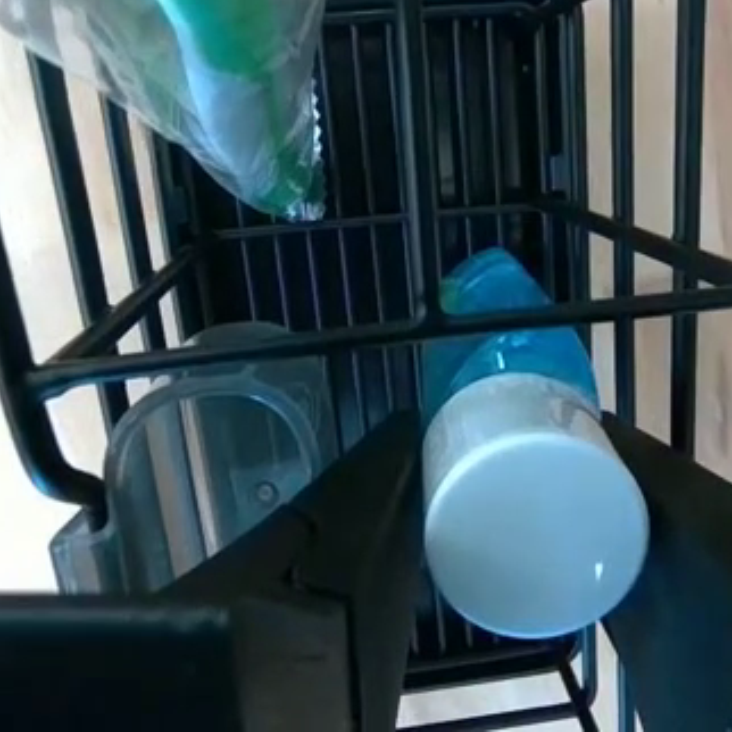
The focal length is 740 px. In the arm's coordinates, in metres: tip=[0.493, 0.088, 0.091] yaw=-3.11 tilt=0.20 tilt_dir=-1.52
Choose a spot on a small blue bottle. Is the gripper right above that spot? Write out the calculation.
Small blue bottle: at (517, 480)
Spot straight below the gripper: (505, 457)
Offset right in the image ≈ -0.002 m
Offset up in the image ≈ 0.010 m (as if seen from straight overhead; perspective puts the point's pixel below the landing spot)
Image right, in the arm's axes = (cos(yaw), sin(yaw)) = (cos(-3.11), sin(-3.11)) = (-1.000, -0.032)
Image up, in the arm's axes = (-sin(yaw), cos(yaw)) = (0.032, -1.000)
Move = offset right × image right + offset up × image up = -0.002 × (-1.000, -0.032) + 0.010 × (0.032, -1.000) = (0.002, -0.010) m
Target = tip + move = (0.493, 0.088) + (0.002, -0.010) = (0.495, 0.078) m
Length of the move = √(0.002² + (-0.010)²) = 0.010 m
Lined up (within 0.02 m)? 0.010 < 0.02, so yes
